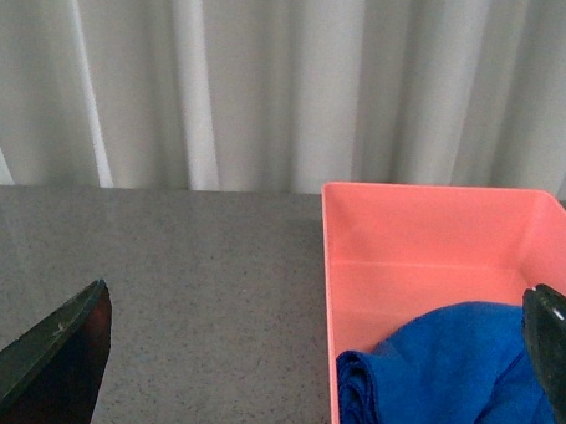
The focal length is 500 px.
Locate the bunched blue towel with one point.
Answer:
(442, 397)

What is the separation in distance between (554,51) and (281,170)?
1.289ft

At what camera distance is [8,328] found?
499 mm

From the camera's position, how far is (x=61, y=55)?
2.179 feet

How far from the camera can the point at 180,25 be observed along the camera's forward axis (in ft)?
2.033

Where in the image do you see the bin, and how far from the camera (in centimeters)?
[429,224], 57.5 centimeters

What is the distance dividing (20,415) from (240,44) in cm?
61.3

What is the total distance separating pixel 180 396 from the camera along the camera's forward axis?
43.6cm

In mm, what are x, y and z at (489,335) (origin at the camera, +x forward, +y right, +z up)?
(415, 169, -101)

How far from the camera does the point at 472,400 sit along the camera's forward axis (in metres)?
0.375

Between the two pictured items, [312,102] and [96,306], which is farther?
[312,102]

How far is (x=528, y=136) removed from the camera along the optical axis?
2.226 feet

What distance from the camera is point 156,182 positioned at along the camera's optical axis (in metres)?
0.779

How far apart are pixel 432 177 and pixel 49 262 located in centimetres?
51.6

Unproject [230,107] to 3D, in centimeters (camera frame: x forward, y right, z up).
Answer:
(67.7, -7.2, 14.5)

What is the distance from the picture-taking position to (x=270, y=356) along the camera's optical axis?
0.475m

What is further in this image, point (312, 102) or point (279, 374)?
point (312, 102)

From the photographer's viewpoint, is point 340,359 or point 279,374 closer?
point 340,359

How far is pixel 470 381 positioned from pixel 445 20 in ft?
1.380
